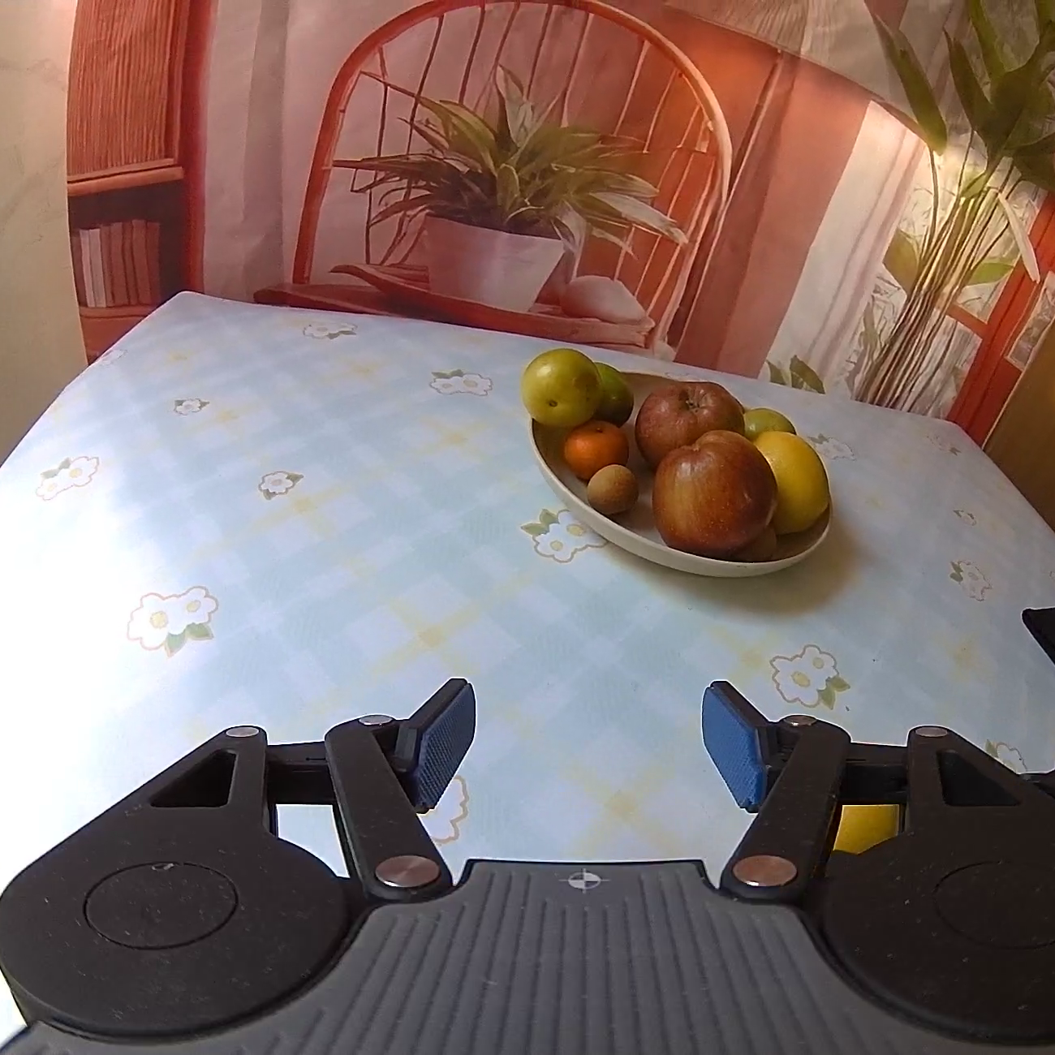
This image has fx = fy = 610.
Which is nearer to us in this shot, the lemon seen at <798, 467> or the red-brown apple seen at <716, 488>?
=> Looks like the red-brown apple.
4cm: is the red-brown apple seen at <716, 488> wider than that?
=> Yes.
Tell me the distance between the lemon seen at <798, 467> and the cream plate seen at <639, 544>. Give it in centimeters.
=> About 11.1cm apart.
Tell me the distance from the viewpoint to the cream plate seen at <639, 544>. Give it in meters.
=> Roughly 0.297m from the viewpoint.
